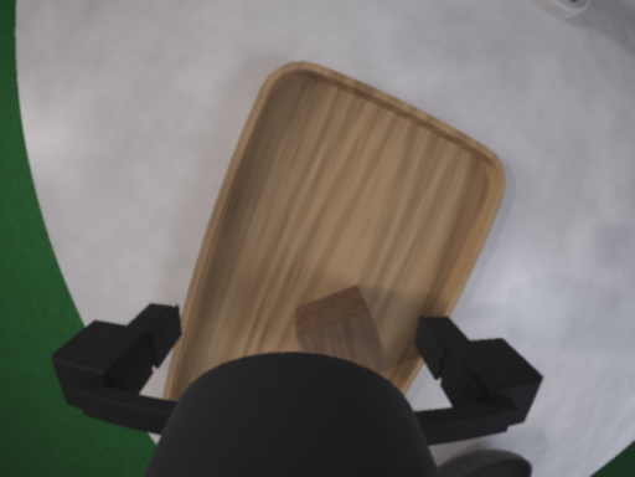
The estimated depth of the tray near x=335, y=221 from the camera is 0.21 meters.
From the camera's viewpoint, the farther of the cube near x=341, y=329 and point x=57, y=405 is point x=57, y=405.
The cube near x=341, y=329 and the tray near x=335, y=221 are 0.07 meters apart.
From the viewpoint of this photo, point x=217, y=119 is 0.20 meters away.
Seen from the camera, point x=496, y=9 lies at a depth of 0.19 meters.
